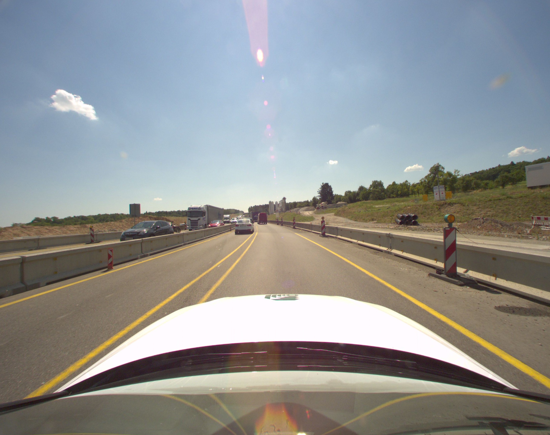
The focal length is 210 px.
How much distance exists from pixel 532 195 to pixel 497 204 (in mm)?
3176

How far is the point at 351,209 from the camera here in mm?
54268

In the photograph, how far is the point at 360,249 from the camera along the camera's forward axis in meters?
9.10

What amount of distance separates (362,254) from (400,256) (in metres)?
1.25

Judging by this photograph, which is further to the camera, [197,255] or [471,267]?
[197,255]

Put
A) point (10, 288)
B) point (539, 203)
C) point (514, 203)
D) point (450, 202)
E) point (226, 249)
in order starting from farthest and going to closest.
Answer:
point (450, 202)
point (514, 203)
point (539, 203)
point (226, 249)
point (10, 288)

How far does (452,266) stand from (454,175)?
98.7 meters

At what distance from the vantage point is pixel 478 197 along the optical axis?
29080 millimetres

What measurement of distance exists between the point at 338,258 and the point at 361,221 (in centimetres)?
3760

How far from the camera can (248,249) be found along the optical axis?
10271 millimetres

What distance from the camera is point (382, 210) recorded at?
4424 cm

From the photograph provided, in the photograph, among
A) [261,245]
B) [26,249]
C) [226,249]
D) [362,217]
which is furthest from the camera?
[362,217]

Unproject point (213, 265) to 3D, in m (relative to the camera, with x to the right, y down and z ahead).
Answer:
(-2.16, 1.62, 6.81)

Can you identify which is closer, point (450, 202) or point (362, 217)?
point (450, 202)

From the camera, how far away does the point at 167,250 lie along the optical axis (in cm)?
1091

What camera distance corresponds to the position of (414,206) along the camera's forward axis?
35.8m

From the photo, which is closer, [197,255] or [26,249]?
[197,255]

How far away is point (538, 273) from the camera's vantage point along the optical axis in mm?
3452

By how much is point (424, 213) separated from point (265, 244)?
31.9 metres

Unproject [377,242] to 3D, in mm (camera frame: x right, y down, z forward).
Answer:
(4261, 1089, 8860)

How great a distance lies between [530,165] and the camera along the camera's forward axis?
27508 mm

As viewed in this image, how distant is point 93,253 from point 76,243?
557 inches

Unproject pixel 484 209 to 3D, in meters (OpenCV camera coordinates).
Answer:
(26.88, -0.80, 26.86)
